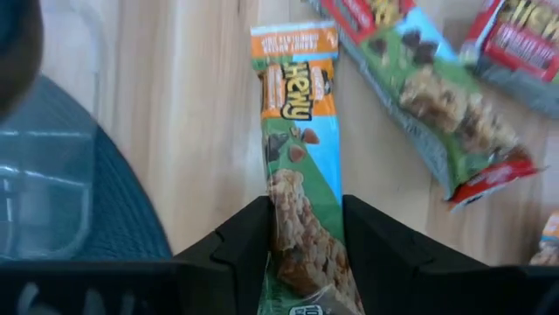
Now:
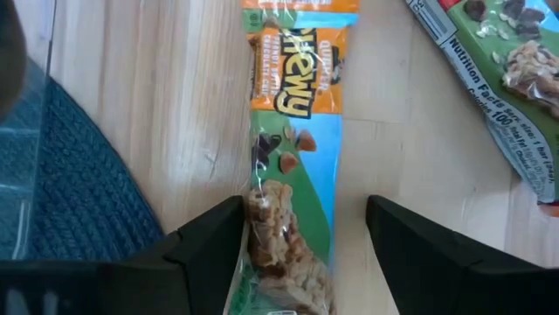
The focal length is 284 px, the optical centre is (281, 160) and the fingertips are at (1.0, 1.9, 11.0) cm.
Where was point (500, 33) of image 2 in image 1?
[399, 62]
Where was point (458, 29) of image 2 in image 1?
[367, 60]
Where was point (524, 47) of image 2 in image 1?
[418, 73]
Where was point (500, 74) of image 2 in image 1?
[396, 97]
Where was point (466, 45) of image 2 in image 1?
[374, 72]
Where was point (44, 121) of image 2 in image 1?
[93, 133]
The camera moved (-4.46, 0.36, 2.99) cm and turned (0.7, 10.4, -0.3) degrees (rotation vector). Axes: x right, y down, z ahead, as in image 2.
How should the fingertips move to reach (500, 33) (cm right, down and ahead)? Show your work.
In image 1: (399, 62)
Lens distortion: small
Corrected for the turn = (399, 62) rotated by (-0.7, -10.4, 0.3) degrees = (342, 72)
Shift in x = 342 - 500 = -158 px
Pixels from centre = 342 - 281 = 61 px
Depth = (focal length * move right - pixels from centre * move ahead) / shift = (284 * (-4.46) - 61 * 2.99) / (-158) = (-1266.64 - 182.39) / (-158) = -1449.03 / (-158) = 9.2 cm
Right of the camera ≈ 7.2 cm
Down from the camera ≈ -4.2 cm
Offset = (right, down, depth) - fingertips = (7.2, -4.2, 9.2) - (1.0, 1.9, 11.0) = (6.2, -6.1, -1.8) cm
Between the fingers? no
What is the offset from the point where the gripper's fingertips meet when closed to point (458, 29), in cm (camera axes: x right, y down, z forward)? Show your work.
In image 1: (367, 60)
Lens distortion: small
Corrected for the turn = (367, 60) rotated by (-0.7, -10.4, 0.3) degrees = (313, 68)
Shift in x = 313 - 458 = -145 px
Pixels from centre = 313 - 281 = 32 px
Depth = (focal length * move right - pixels from centre * move ahead) / shift = (284 * (-4.46) - 32 * 2.99) / (-145) = (-1266.64 - 95.68) / (-145) = -1362.32 / (-145) = 9.4 cm
Right of the camera = (x - centre x) * depth / focal length = (458 - 281) * 9.4 / 284 = 5.9 cm
Down from the camera = (y - centre y) * depth / focal length = (29 - 160) * 9.4 / 284 = -4.3 cm
Offset = (right, down, depth) - fingertips = (5.9, -4.3, 9.4) - (1.0, 1.9, 11.0) = (4.9, -6.2, -1.6) cm
Between the fingers? no
